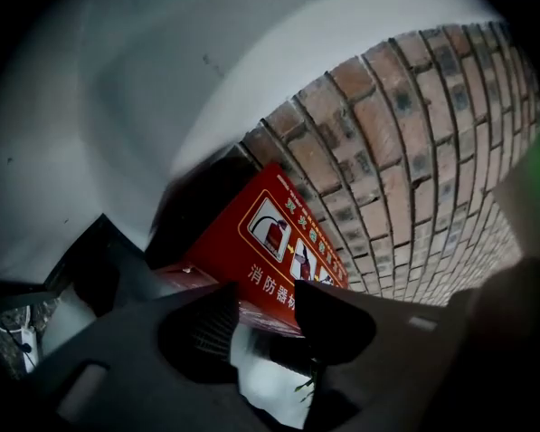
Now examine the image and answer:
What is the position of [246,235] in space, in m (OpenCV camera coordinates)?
(-0.023, 0.020, 0.133)

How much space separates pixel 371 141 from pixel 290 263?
0.735 feet

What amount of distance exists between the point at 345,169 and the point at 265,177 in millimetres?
146

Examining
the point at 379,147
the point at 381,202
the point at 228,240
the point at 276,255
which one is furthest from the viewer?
the point at 381,202

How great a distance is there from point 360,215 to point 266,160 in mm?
231

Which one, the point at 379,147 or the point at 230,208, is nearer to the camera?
the point at 230,208

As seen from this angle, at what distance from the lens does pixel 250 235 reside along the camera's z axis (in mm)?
136

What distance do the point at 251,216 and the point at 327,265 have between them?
0.20 metres

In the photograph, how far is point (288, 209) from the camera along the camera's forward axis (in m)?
0.20

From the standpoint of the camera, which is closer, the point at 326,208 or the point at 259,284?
the point at 259,284

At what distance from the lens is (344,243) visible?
340 mm

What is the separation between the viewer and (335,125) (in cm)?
17.6

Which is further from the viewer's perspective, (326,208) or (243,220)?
(326,208)

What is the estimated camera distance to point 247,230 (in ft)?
0.45

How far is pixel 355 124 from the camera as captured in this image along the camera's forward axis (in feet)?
0.54

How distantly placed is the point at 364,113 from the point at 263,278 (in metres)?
0.26

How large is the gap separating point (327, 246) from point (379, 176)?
171 millimetres

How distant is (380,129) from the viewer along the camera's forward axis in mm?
156

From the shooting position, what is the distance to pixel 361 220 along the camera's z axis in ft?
0.91

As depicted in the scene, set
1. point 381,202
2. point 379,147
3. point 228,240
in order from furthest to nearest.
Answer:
point 381,202 → point 379,147 → point 228,240

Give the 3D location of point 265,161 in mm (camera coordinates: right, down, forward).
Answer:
(-8, -104, 250)

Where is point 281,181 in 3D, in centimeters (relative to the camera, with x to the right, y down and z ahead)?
(1.9, -5.5, 21.3)

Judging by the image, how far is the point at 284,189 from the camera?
0.690ft
